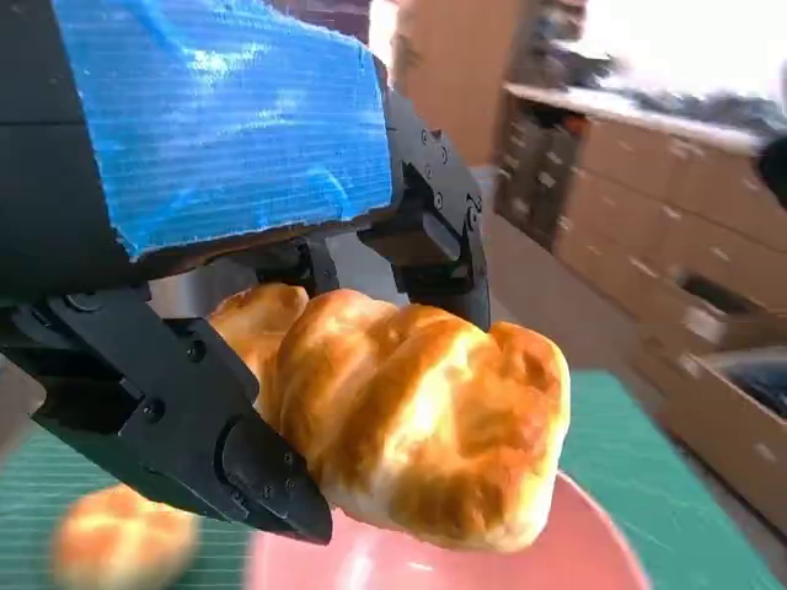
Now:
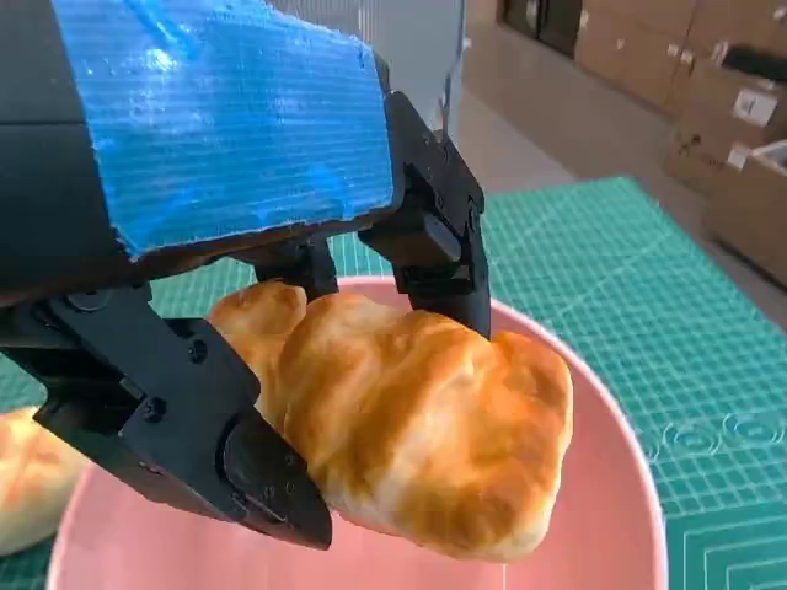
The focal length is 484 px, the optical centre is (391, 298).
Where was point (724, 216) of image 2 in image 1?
[680, 414]
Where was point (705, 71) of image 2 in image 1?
[663, 287]
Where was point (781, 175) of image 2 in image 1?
[729, 387]
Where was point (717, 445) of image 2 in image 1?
out of view
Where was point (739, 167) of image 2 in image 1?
[694, 375]
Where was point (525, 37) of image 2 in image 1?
[515, 227]
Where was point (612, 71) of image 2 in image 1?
[586, 270]
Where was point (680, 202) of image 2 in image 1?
[641, 394]
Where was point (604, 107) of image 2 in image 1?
[578, 298]
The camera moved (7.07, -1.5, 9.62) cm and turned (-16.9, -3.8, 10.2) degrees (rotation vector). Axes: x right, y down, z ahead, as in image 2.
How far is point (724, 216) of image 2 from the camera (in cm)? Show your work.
Same point in image 1: (680, 414)
Lens distortion: small
With the camera's turn undone = (680, 414) rotated by (16.9, 3.8, -10.2) degrees = (726, 214)
Shift in x = 726 - 724 = 2 px, too small to triangulate
Depth ≈ 141.0 cm
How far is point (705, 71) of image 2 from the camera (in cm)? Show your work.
Same point in image 1: (663, 287)
Lens distortion: small
With the camera's turn undone = (663, 287) rotated by (16.9, 3.8, -10.2) degrees = (708, 78)
Shift in y = 78 - 71 = 7 px, too small to triangulate
Depth ≈ 150.7 cm
